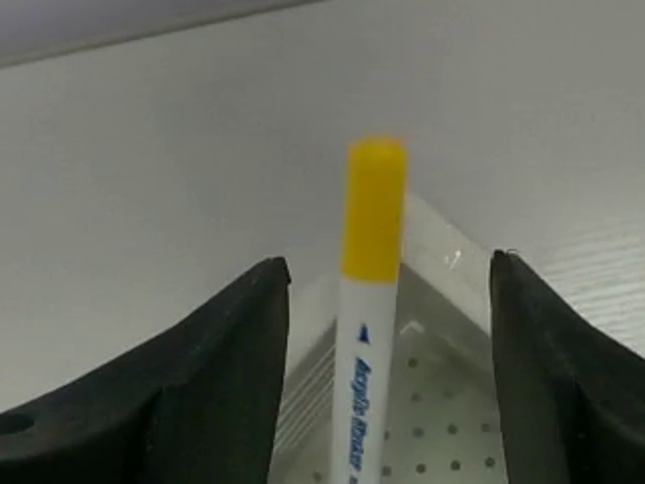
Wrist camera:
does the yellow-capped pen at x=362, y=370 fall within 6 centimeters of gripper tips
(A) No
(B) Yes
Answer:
B
